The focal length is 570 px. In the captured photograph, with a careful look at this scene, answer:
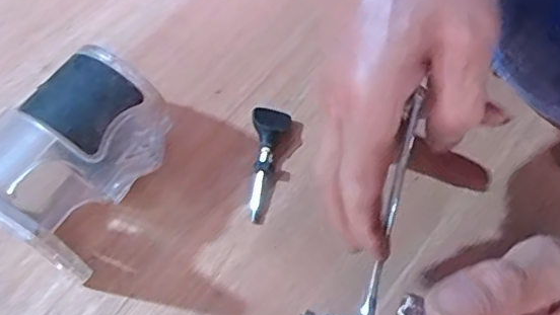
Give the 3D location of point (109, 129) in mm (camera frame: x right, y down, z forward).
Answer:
(-92, -15, 311)

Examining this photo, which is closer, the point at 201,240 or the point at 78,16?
the point at 201,240

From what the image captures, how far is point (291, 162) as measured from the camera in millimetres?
370

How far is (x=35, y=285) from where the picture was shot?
0.344 metres

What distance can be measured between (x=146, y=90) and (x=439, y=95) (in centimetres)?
17.3

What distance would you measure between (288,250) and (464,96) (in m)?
0.168

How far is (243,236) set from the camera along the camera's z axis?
353 mm

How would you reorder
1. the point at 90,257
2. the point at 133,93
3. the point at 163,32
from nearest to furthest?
the point at 133,93 → the point at 90,257 → the point at 163,32

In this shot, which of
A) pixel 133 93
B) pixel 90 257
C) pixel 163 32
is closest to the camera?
pixel 133 93

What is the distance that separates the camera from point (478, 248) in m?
0.346

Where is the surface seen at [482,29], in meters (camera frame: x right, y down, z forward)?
(0.074, -0.047, 0.205)

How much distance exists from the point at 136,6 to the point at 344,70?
0.241m

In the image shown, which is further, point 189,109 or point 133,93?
point 189,109

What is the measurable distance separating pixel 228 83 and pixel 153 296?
146 mm

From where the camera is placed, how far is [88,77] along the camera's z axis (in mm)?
316

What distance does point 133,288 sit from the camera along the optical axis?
344mm

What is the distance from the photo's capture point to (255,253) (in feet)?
1.151

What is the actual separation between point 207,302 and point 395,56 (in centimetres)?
19.9

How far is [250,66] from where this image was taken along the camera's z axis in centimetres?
39.5

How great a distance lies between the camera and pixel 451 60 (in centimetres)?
21.2

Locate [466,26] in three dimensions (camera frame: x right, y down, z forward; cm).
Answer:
(6.7, -4.7, 20.3)

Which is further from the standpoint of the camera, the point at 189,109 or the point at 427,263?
the point at 189,109
